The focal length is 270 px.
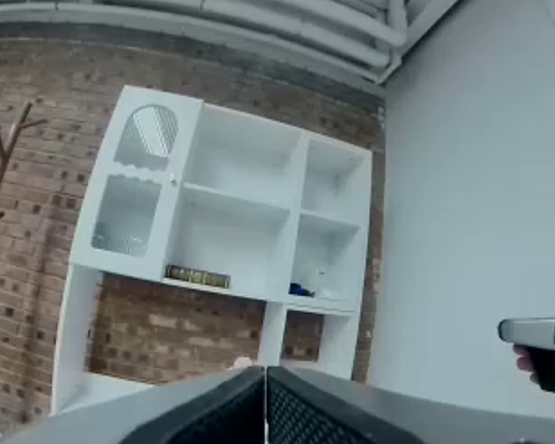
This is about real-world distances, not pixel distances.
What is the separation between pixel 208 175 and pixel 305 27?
2.890 feet

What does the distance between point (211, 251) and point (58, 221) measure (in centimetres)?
70.0

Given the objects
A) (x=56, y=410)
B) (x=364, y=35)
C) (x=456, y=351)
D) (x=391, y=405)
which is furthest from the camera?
(x=364, y=35)

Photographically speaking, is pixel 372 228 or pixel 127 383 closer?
pixel 127 383

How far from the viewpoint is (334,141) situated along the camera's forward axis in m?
1.067

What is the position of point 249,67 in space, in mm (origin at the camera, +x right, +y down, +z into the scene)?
(-148, -865, 1411)

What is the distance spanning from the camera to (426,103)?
1309 mm

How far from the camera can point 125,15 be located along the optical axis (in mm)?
1208

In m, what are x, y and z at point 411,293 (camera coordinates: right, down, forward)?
(0.615, 0.320, 1.156)

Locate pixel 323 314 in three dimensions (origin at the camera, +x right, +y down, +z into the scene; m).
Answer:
(0.215, 0.428, 1.211)

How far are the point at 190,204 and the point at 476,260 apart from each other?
3.749 ft

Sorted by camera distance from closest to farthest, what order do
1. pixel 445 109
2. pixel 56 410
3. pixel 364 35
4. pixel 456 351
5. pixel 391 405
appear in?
pixel 391 405 < pixel 56 410 < pixel 456 351 < pixel 445 109 < pixel 364 35

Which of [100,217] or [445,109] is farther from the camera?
[445,109]

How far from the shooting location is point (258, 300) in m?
1.165

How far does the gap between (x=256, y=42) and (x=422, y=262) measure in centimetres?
146.9

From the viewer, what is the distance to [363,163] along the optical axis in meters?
1.122

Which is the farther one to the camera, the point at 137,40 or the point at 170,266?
the point at 137,40

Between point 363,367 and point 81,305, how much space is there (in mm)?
1281

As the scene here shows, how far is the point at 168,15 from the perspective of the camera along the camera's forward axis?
1162 millimetres

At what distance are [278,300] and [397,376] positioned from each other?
728 millimetres

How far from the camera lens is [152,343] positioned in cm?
100.2

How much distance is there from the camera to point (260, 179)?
1198 mm

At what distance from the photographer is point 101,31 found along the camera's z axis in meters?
1.204
